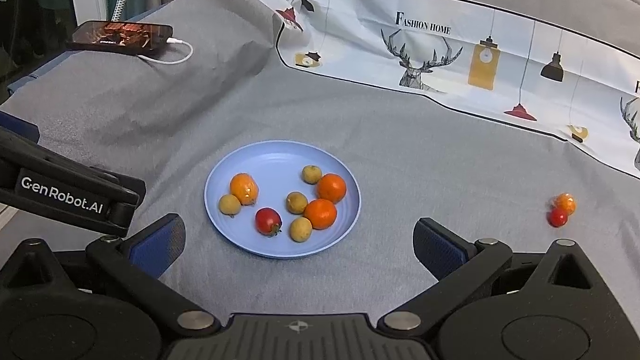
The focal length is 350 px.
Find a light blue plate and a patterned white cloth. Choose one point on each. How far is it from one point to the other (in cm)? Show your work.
Light blue plate: pixel (275, 156), depth ≈ 49.6 cm
Patterned white cloth: pixel (467, 55), depth ≈ 69.0 cm
Gap across the image ≈ 44.8 cm
Depth gap = 69.0 − 49.6 = 19.4 cm
Distance = √(gap across the image² + depth gap²) = √(44.8² + 19.4²) = 48.8 cm
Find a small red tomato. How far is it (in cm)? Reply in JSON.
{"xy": [556, 218], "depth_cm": 41.0}
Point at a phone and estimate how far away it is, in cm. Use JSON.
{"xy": [122, 34], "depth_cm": 44.0}
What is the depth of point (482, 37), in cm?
65.9
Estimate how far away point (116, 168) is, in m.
0.38
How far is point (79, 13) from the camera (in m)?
0.97
